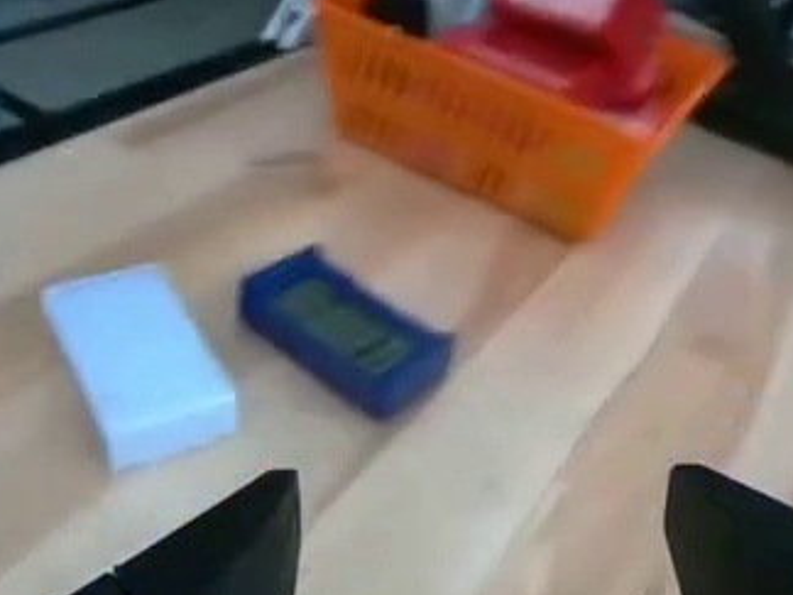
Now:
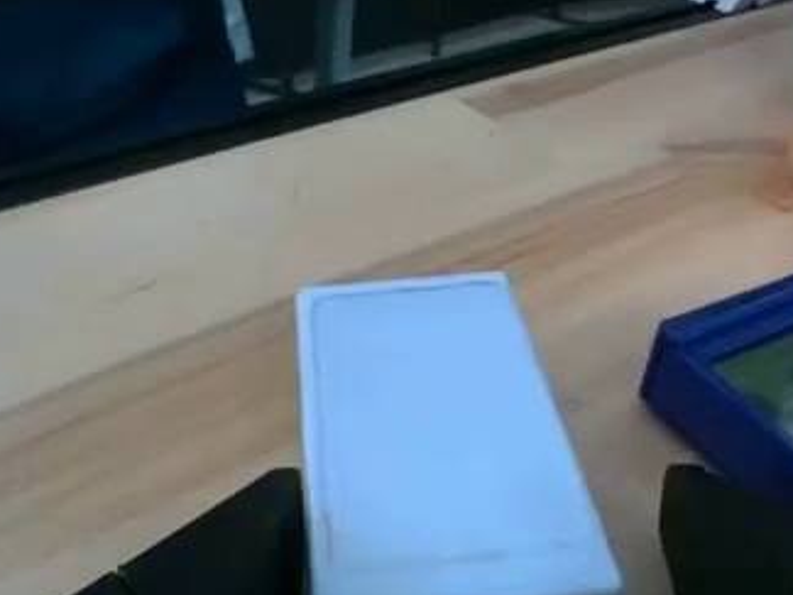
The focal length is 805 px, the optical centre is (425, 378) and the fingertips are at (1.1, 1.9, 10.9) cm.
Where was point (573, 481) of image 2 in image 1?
[209, 358]
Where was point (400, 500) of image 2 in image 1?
[130, 380]
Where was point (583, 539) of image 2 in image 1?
[215, 381]
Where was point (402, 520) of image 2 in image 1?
[133, 388]
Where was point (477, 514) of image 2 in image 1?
[167, 380]
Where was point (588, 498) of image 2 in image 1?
[218, 364]
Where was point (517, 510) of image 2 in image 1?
[186, 374]
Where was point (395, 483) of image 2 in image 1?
[125, 373]
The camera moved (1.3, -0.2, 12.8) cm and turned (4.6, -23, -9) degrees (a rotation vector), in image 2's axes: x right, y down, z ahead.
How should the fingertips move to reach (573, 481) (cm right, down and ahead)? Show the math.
In image 1: (209, 358)
Lens distortion: small
Without the rotation = (209, 358) rotated by (-4.6, 23, 9) degrees = (537, 416)
Disparity in y = 416 - 481 = -65 px
Pixels from centre = 416 - 378 = 38 px
Depth = (focal length * move down - pixels from centre * move ahead) / disparity = (805 * (-0.2) - 38 * 12.8) / (-65) = (-161 - 486.4) / (-65) = -647.4 / (-65) = 10.0 cm
Right of the camera = (x - centre x) * depth / focal length = (573 - 425) * 10.0 / 805 = 1.8 cm
Down from the camera = (y - centre y) * depth / focal length = (481 - 378) * 10.0 / 805 = 1.3 cm
From the fingertips = (right, down, depth) - fingertips = (1.8, 1.3, 10.0) - (1.1, 1.9, 10.9) = (0.7, -0.6, -0.9) cm
Between the fingers? yes
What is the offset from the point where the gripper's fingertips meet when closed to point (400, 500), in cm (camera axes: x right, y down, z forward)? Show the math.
In image 1: (130, 380)
Lens distortion: small
Without the rotation = (130, 380) rotated by (-4.6, 23, 9) degrees = (462, 424)
Disparity in y = 424 - 500 = -76 px
Pixels from centre = 424 - 378 = 46 px
Depth = (focal length * move down - pixels from centre * move ahead) / disparity = (805 * (-0.2) - 46 * 12.8) / (-76) = (-161 - 588.8) / (-76) = -749.8 / (-76) = 9.9 cm
Right of the camera = (x - centre x) * depth / focal length = (400 - 425) * 9.9 / 805 = -0.3 cm
Down from the camera = (y - centre y) * depth / focal length = (500 - 378) * 9.9 / 805 = 1.5 cm
From the fingertips = (right, down, depth) - fingertips = (-0.3, 1.5, 9.9) - (1.1, 1.9, 10.9) = (-1.4, -0.4, -1.0) cm
Between the fingers? yes
